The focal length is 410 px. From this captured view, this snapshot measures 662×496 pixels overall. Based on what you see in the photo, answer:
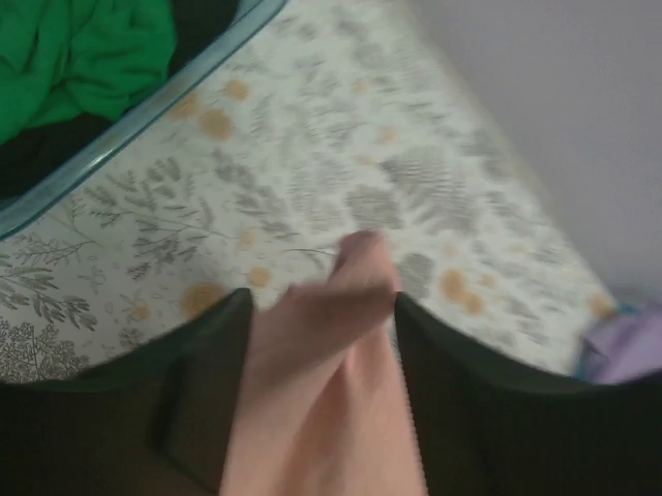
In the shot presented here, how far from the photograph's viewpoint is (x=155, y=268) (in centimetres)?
33.9

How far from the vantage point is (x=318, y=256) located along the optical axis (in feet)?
1.330

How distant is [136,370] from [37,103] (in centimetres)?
24.1

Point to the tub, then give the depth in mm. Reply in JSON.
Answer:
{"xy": [134, 129], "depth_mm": 259}

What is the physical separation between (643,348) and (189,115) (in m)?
0.673

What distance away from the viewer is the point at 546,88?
0.440m

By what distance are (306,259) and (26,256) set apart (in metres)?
0.229

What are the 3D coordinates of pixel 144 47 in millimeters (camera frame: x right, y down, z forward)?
(-115, -132, 258)

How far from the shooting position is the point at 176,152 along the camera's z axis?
0.346 metres

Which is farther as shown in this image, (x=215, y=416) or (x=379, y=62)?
(x=379, y=62)

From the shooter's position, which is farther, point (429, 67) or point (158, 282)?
point (429, 67)

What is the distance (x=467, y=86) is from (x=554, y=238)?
24.9cm

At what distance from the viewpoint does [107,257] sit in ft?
1.058

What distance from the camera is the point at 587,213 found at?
1.806 ft

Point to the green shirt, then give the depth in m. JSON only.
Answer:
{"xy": [83, 51], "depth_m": 0.246}

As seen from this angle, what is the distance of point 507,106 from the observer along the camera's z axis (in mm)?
488

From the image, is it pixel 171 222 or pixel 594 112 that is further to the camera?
pixel 594 112

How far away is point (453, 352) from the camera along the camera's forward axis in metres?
0.088

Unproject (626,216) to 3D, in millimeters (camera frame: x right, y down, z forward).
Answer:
(391, -46, 516)
